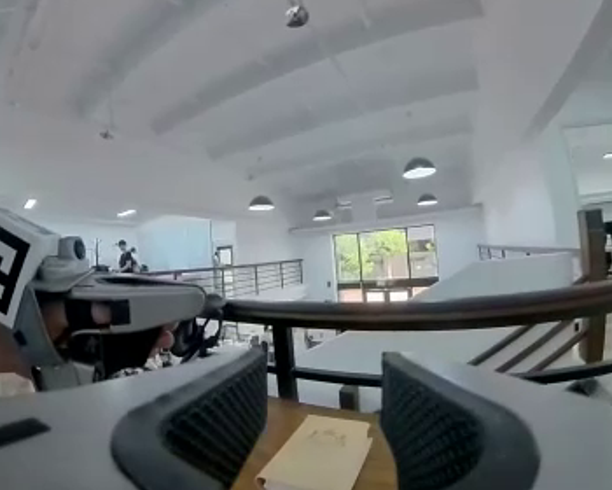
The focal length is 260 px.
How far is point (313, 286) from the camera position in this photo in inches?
259.02

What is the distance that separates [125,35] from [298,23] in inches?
85.94

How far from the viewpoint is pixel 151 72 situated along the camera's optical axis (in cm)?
287.6

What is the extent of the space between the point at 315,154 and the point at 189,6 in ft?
12.913

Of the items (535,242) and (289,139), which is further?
(289,139)

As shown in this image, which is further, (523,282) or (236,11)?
(236,11)

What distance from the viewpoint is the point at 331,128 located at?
466.6 cm

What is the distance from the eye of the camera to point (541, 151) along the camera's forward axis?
2184 millimetres

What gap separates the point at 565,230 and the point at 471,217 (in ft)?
12.634

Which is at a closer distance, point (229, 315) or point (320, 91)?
point (229, 315)

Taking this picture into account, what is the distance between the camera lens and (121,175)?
4734mm

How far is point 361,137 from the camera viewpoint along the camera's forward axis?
16.500 ft

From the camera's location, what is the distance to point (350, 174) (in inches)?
234.34

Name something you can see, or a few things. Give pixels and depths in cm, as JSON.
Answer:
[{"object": "beige book", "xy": [315, 462], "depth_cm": 42.6}]

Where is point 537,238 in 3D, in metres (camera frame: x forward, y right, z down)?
(2.650, 2.909, -0.013)

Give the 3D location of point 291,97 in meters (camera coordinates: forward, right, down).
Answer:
(3.792, -0.259, -2.328)

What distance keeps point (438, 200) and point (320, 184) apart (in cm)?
281.4

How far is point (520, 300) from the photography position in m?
0.529
